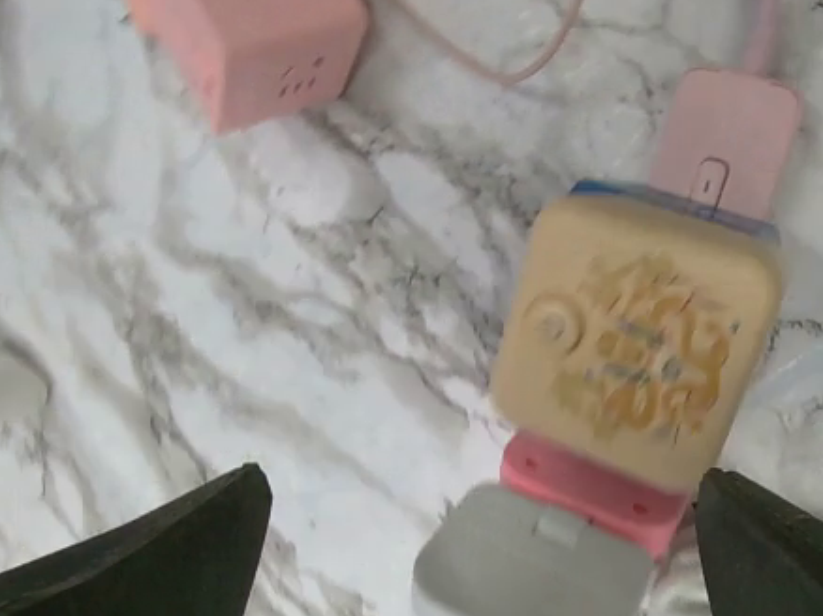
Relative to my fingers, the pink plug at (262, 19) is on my left.
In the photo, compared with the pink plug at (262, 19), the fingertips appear lower.
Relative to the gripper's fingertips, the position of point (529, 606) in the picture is lower.
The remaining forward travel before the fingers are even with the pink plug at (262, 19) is 19 centimetres.
